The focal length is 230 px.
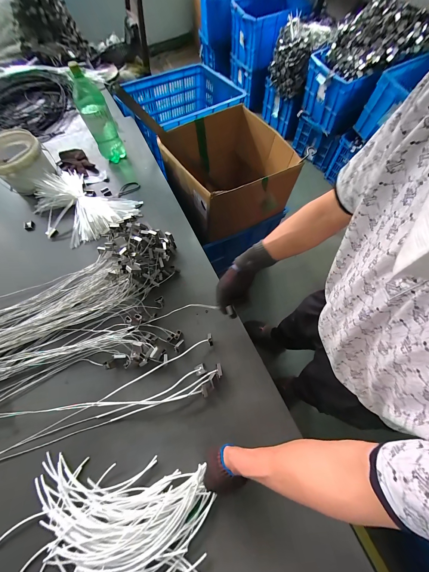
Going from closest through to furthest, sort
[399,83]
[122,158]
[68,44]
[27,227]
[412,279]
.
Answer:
[412,279] → [27,227] → [122,158] → [399,83] → [68,44]

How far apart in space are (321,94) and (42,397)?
2.602 metres

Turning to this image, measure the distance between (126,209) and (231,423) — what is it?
2.719 ft

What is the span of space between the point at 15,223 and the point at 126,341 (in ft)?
2.531

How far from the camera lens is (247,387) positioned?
24.24 inches

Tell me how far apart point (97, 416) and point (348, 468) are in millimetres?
611

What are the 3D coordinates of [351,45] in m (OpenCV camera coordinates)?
(0.977, -1.717, 1.623)

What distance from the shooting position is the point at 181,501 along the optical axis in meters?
0.538

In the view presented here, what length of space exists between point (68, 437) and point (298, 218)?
806 mm

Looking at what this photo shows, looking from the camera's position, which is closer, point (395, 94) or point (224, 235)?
point (224, 235)

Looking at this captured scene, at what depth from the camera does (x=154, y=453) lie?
0.590 m

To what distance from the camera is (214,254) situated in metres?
1.320

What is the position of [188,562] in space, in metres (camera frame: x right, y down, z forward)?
(-0.058, 0.611, 0.503)

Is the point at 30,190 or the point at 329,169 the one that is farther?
the point at 329,169

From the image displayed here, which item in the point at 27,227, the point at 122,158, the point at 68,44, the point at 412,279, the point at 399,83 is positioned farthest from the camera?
the point at 68,44

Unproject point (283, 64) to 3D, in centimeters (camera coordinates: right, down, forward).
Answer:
(58.5, -187.6, 193.2)

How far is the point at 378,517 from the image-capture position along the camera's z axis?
0.265 m

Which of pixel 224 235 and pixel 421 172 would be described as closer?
pixel 421 172

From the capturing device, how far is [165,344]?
0.668 meters

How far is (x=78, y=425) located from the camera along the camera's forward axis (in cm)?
62.3

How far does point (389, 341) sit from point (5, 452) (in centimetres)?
92.0

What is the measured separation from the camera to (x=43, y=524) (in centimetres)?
53.7

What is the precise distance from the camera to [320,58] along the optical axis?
1.672 metres
